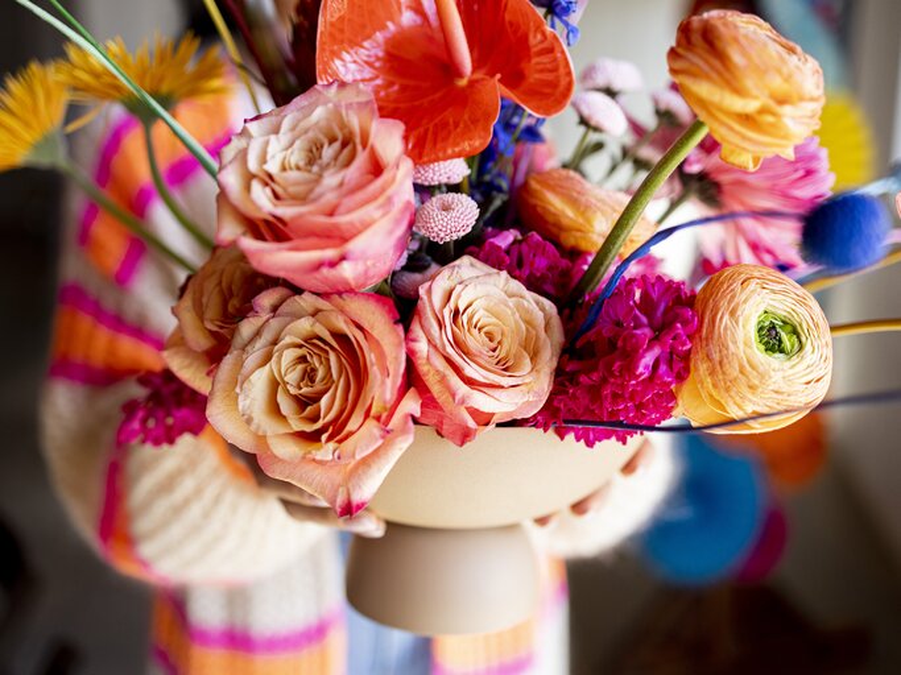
Q: Which of the two, the cream pedestal vase or the blue pom pom, is further from the camera?
[1] the cream pedestal vase
[2] the blue pom pom
A: [1] the cream pedestal vase
Q: In the real world, how wide is the blue pom pom?
[1] 2.4 cm
[2] 4.6 cm
A: [2] 4.6 cm
Q: What is the longest measurement of the vase base?
[1] 5.4 cm
[2] 11.9 cm
A: [2] 11.9 cm
